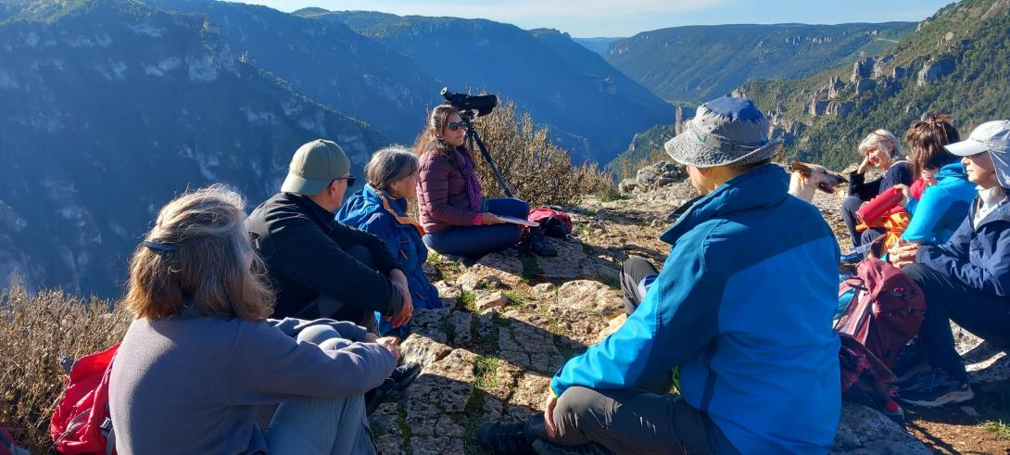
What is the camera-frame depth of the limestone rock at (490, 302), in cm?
405.5
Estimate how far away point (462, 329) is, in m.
3.64
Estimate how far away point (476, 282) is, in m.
4.45
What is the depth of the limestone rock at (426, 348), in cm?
331.6
